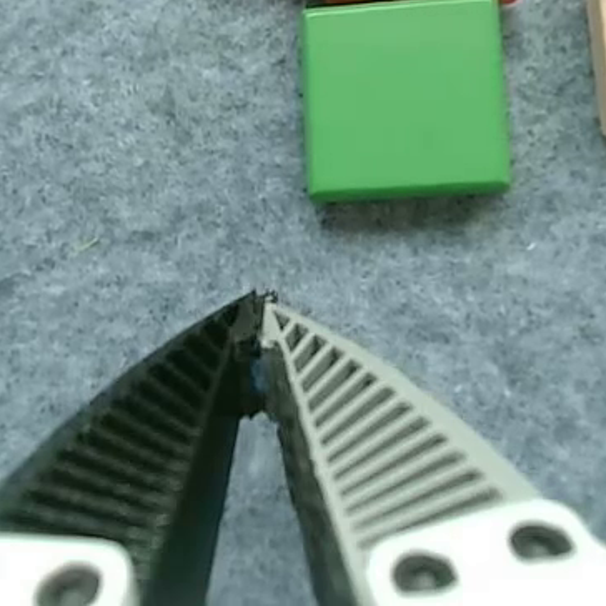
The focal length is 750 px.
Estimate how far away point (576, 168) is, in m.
0.134
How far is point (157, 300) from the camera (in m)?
0.143
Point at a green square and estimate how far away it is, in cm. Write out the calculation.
Location: (405, 90)
Edge pixels: (305, 103), (505, 92)
Size in pixels = √((505 − 305)² + (103 − 92)²) = 200 px
Physical size ≈ 3.4 cm
Depth = focal length × physical size / size in pixels = 750 × 3.4 / 200 = 12.8 cm
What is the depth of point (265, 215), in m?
0.142
